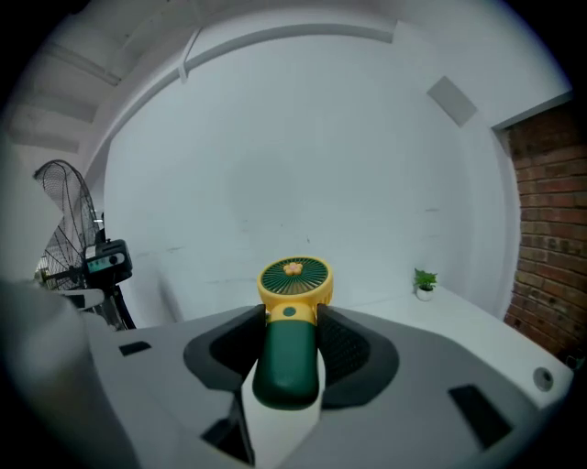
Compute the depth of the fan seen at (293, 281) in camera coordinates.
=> About 4.4 in.
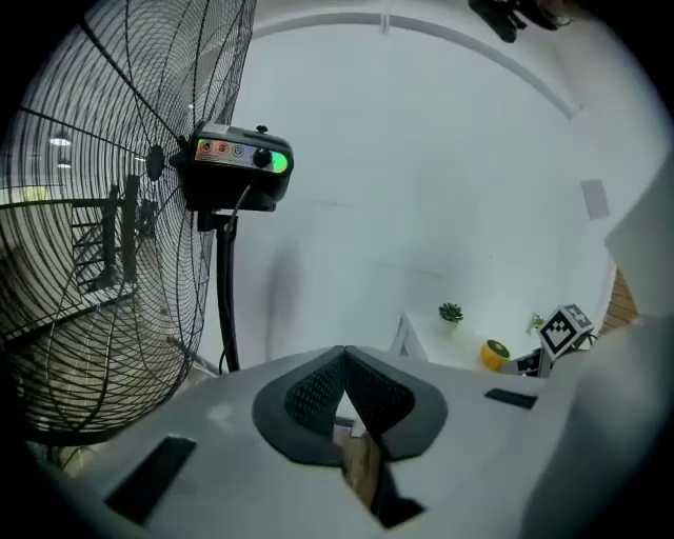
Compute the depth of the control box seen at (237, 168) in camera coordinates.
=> About 7.6 in.
